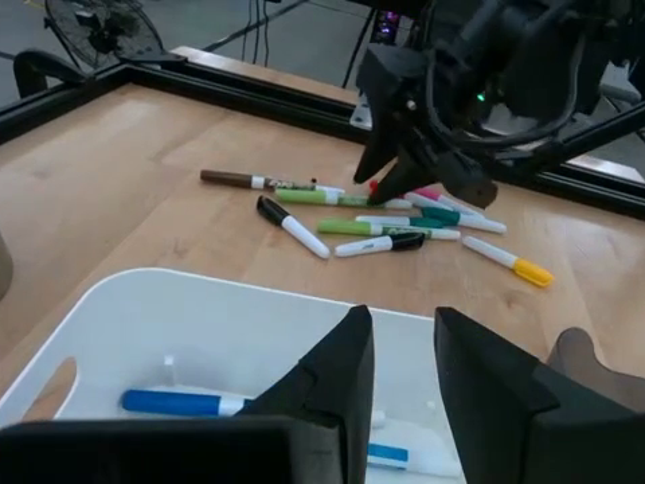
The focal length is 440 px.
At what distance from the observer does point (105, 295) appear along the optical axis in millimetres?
193

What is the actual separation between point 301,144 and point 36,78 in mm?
291

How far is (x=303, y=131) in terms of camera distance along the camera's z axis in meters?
0.532

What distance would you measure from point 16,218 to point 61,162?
8.5cm

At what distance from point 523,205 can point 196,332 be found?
0.401 meters

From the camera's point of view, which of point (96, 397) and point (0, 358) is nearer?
point (96, 397)

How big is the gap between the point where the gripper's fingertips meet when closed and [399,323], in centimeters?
10.1

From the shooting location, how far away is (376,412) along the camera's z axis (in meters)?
0.239

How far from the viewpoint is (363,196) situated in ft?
1.388

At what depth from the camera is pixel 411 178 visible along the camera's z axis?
1.233ft

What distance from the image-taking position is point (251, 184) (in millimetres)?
415

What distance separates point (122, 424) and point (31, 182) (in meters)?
0.406

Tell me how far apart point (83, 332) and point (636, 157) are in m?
3.808

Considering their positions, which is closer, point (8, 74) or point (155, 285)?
point (155, 285)

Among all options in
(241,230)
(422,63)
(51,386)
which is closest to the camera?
(51,386)

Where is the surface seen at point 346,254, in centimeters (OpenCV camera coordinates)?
(2.0, 1.1, 35.9)

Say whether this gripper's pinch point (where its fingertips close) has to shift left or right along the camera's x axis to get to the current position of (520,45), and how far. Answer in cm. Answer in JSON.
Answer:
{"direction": "right", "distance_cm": 10.3}

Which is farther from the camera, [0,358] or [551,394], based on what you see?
[0,358]

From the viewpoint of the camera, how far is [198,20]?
12.079 ft

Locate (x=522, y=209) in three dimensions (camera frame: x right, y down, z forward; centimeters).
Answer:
(22.5, -3.7, 47.2)

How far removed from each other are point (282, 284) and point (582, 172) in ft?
1.429

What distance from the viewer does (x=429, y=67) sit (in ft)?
1.018

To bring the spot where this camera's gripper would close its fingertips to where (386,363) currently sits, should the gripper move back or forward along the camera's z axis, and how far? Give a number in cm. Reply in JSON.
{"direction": "forward", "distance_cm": 11.4}

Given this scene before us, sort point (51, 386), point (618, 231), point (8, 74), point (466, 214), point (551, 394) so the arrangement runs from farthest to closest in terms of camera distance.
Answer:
point (8, 74) > point (618, 231) > point (466, 214) > point (51, 386) > point (551, 394)

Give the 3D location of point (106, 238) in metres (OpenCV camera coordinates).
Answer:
(-0.158, -0.002, 0.334)

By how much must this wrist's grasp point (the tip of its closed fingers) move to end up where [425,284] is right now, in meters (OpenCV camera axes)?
(0.065, 0.014, 0.240)

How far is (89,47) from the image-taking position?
2.238 meters
